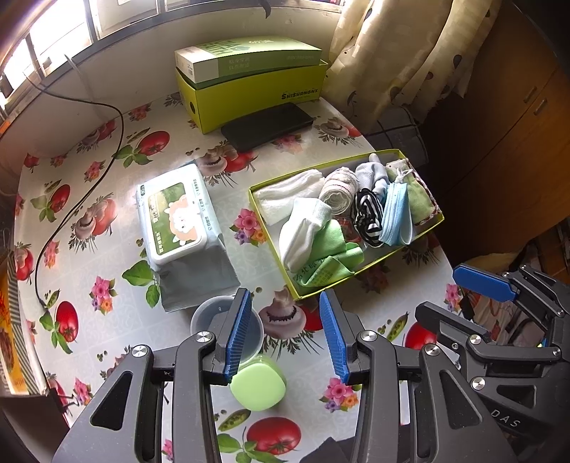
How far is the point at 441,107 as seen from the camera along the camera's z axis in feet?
1.985

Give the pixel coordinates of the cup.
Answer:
(208,314)

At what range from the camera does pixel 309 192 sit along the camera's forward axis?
28.8cm

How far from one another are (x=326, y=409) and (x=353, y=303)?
14.9 cm

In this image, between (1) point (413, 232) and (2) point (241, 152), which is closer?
(1) point (413, 232)

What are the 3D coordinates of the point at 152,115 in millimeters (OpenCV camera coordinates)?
(-287, -270, 359)

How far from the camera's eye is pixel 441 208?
87.4 centimetres

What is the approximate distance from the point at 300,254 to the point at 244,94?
0.962 ft

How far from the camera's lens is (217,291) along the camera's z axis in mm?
230

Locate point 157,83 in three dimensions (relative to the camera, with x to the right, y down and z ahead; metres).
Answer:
(-0.276, -0.343, 0.330)

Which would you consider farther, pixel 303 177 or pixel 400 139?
pixel 400 139

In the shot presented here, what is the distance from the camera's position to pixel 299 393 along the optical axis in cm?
22.1

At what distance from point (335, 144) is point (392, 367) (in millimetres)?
385

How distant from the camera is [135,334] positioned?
0.219 metres

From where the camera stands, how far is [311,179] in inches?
11.39

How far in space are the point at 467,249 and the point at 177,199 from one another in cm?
115.9

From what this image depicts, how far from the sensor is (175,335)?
229 millimetres

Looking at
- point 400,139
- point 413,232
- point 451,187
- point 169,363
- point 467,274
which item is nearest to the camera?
point 169,363
